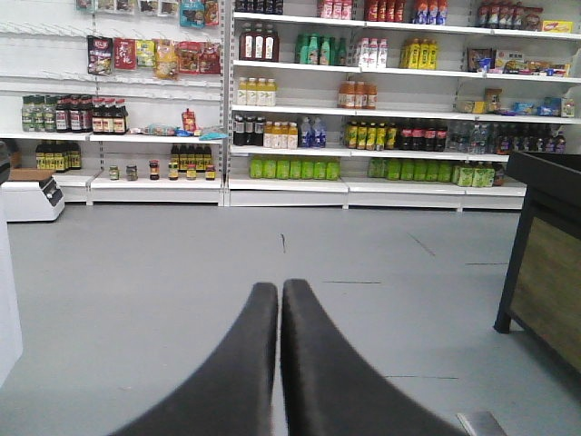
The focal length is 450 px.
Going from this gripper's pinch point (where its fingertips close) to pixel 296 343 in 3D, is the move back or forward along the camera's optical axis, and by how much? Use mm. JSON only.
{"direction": "back", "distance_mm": 29}

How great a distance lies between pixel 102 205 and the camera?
3.043 metres

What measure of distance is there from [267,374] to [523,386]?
5.849ft

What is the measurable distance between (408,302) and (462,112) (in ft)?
6.255

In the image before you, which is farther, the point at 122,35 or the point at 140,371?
the point at 122,35

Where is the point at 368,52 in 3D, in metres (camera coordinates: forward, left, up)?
(3.136, -0.608, 1.013)

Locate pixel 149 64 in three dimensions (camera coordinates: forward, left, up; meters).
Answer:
(3.195, 0.925, 0.941)

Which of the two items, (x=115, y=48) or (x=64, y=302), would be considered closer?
(x=64, y=302)

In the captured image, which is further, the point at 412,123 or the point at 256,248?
the point at 412,123

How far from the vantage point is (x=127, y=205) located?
306.9cm

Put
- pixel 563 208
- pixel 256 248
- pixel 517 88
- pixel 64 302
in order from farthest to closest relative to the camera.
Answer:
pixel 517 88, pixel 256 248, pixel 64 302, pixel 563 208

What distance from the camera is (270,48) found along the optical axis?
3038 mm

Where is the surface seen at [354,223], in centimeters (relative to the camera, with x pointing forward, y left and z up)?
(305.6, -50.3, -17.5)

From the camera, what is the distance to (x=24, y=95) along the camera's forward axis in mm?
3155

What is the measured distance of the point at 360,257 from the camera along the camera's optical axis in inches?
101.07

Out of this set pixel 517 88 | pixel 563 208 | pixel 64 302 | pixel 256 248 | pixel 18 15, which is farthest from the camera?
pixel 517 88

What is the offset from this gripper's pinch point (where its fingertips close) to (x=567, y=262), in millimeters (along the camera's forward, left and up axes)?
(1391, -955, -182)

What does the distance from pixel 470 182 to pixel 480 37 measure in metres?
1.072

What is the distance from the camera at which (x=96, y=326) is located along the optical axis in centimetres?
171.8

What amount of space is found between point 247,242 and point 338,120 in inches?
53.76

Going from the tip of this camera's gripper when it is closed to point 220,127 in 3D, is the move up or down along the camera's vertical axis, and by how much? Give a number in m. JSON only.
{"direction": "up", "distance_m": 0.548}

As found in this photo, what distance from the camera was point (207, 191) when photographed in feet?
10.292

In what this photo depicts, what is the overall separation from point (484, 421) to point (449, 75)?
2450 millimetres

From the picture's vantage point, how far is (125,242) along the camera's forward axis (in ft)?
8.130

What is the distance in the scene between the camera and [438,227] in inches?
118.94

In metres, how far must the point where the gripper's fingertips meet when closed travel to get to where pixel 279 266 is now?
2.298

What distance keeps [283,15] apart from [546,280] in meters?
2.237
